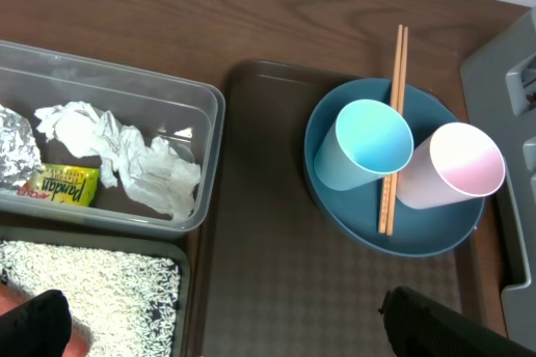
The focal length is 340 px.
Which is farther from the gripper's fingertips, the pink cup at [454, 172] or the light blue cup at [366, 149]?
The pink cup.

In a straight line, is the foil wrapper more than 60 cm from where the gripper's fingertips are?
No.

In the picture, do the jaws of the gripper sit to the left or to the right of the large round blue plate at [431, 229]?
Left.

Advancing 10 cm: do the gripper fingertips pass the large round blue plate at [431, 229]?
No.

